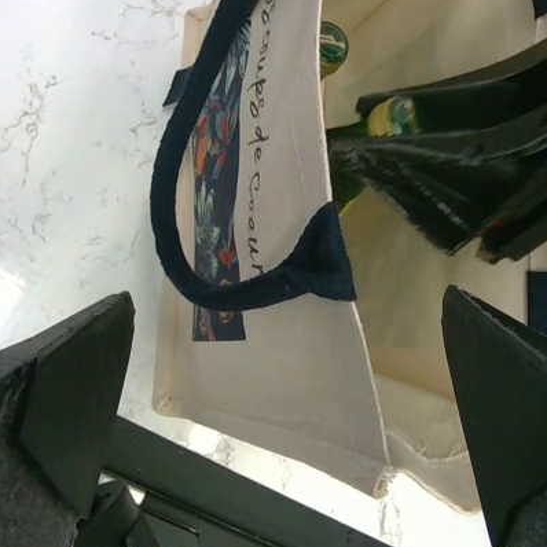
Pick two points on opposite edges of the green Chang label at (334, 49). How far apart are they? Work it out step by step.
True size: about 2.5 cm
Endpoints: (334, 25), (334, 70)
Size in pixels = 70 - 25 = 45 px
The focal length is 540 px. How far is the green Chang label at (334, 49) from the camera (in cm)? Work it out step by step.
Distance = focal length * true size / size in pixels = 540 * 2.5 / 45 = 30.0 cm
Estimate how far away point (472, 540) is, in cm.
50.5
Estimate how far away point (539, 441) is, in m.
0.091
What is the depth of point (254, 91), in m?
0.252
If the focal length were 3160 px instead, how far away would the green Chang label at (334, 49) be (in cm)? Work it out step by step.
Distance = focal length * true size / size in pixels = 3160 * 2.5 / 45 = 175.6 cm
